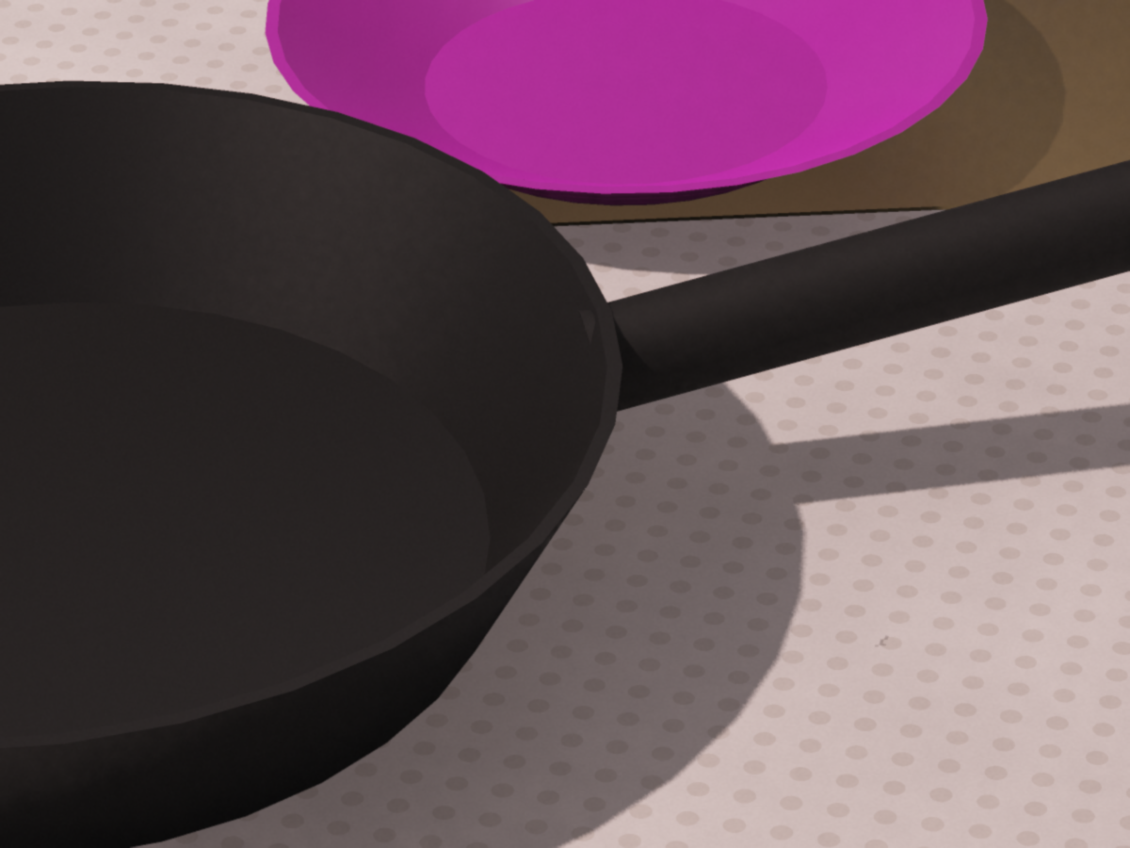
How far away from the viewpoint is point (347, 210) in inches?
35.19

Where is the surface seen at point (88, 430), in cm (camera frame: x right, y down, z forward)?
(-10.1, 0.1, 87.0)

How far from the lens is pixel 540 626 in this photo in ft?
2.679

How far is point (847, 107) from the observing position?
3.190 feet

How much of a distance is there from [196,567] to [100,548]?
2.1cm

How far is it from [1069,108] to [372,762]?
293 millimetres

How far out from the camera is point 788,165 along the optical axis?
927 millimetres

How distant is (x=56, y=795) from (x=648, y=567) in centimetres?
15.1

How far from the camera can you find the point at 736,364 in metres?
0.830

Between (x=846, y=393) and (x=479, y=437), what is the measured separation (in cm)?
8.4

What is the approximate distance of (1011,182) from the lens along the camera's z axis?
3.140 feet

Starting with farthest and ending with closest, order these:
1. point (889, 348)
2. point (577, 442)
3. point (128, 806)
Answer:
point (889, 348) → point (577, 442) → point (128, 806)

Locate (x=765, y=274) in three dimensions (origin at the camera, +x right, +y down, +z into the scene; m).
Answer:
(0.040, -0.030, 0.829)

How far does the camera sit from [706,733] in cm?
78.7

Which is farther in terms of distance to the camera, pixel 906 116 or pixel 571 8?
pixel 571 8

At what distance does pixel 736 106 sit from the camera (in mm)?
981

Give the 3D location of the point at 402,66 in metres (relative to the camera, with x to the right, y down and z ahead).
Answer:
(-0.039, -0.086, 0.994)

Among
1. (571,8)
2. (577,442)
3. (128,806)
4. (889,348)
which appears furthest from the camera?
(571,8)

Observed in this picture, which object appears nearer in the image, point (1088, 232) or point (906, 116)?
point (1088, 232)

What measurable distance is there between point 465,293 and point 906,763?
0.156m

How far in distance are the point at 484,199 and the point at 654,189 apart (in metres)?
0.054

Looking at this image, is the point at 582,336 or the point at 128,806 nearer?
the point at 128,806

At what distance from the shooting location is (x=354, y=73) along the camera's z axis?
0.979 meters
